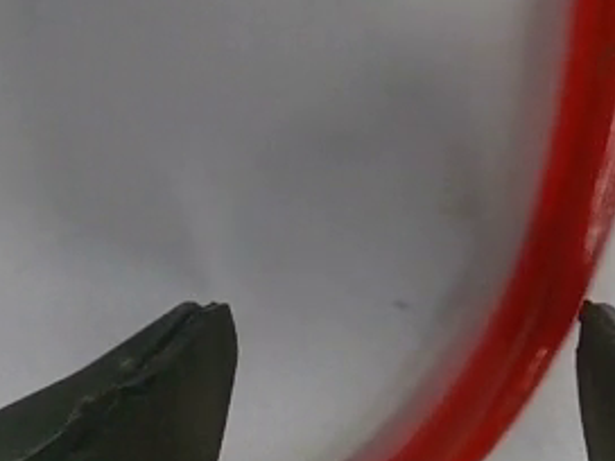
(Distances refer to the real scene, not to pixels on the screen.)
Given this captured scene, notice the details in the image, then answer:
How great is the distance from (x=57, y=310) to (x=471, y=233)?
7.7 centimetres

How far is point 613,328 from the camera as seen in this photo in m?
0.124

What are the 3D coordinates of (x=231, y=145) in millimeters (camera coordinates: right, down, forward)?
(-12, -14, 147)

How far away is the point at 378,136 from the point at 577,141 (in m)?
0.032

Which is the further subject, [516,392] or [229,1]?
[516,392]

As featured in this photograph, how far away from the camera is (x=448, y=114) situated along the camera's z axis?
0.139 m

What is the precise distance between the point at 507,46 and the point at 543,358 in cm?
5.5

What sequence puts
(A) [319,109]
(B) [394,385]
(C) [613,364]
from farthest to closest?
(B) [394,385] > (A) [319,109] > (C) [613,364]

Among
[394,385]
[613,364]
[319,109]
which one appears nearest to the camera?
[613,364]

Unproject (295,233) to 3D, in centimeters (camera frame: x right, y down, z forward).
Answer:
(-0.2, 0.1, 15.4)

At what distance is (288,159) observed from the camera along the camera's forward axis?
14.7 centimetres

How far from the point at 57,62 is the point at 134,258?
36 mm

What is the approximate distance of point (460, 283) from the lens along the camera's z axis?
0.505 feet

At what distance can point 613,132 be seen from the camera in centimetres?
13.4

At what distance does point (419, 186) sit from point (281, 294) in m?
0.033

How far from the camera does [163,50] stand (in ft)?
0.462

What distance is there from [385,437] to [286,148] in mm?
63

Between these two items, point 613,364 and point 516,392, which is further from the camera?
point 516,392

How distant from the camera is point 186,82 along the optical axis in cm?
14.3

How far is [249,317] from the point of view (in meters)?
0.163

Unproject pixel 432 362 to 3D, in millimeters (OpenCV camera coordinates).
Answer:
(23, 24, 163)

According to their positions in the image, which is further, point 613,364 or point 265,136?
point 265,136

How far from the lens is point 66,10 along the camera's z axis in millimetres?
140
